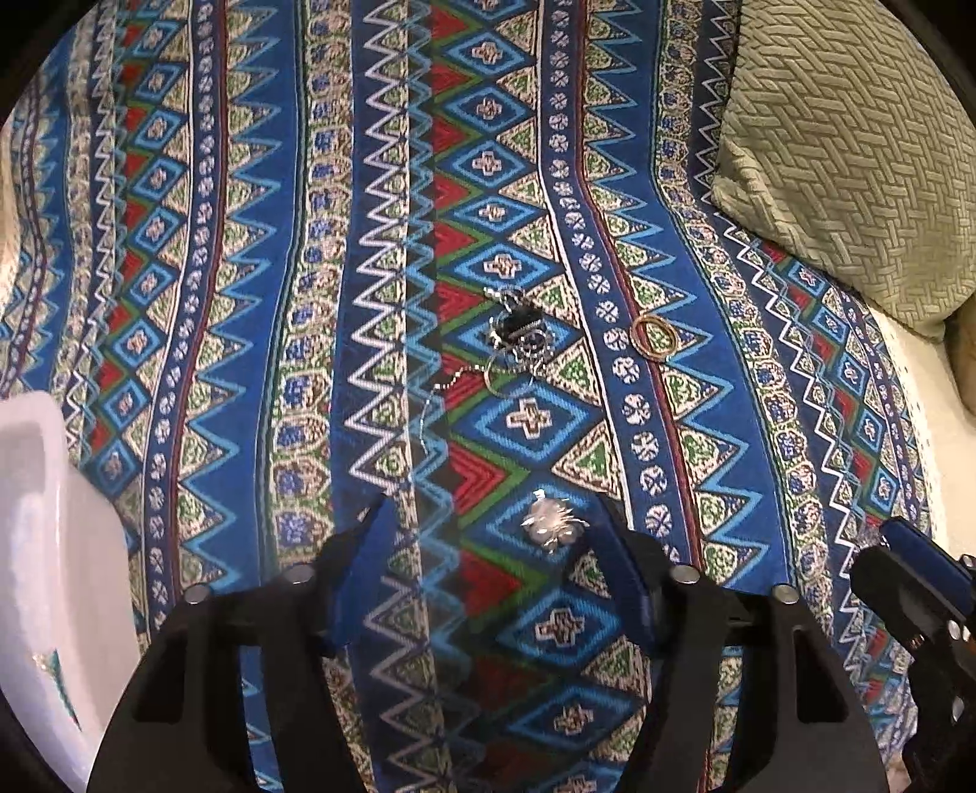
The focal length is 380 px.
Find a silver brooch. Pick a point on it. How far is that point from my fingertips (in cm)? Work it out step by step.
Where the fingertips would meet: at (485, 503), depth ≈ 13.1 cm
Silver brooch: at (550, 524), depth ≈ 11.8 cm
Forward = object depth - fingertip depth = 11.8 - 13.1 = -1.3 cm
Right of the fingertips ≈ 2.1 cm
Down from the fingertips ≈ 0.4 cm
Straight-line distance = √(forward² + right² + down²) = √((-1.3)² + 2.1² + 0.4²) = 2.5 cm
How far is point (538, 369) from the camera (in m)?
0.138
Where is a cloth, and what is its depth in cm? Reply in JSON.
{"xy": [272, 207], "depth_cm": 15.7}
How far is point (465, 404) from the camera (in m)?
0.133
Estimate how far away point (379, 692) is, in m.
0.095
